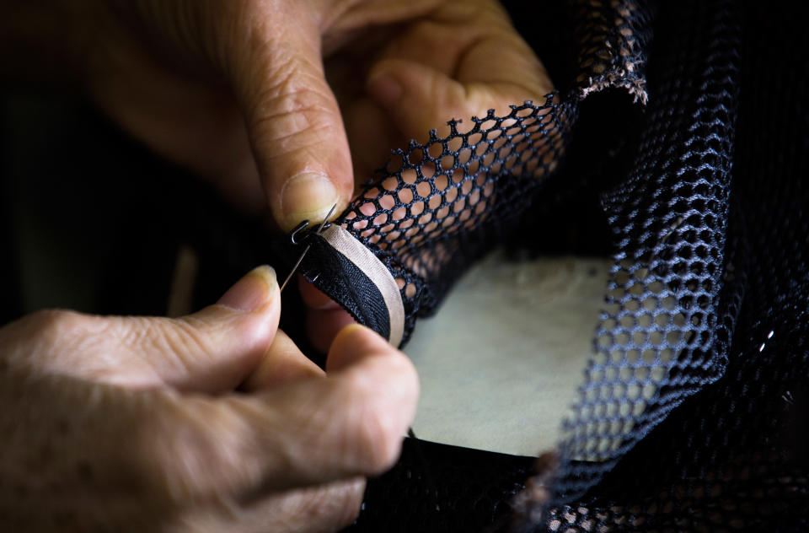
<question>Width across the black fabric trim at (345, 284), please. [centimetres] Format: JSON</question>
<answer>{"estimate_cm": 1}</answer>
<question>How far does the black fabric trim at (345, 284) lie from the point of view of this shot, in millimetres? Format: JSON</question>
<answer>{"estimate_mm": 215}</answer>
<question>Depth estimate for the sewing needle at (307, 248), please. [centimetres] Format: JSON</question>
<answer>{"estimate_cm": 22}</answer>
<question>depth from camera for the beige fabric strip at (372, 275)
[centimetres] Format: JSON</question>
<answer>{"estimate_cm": 22}</answer>
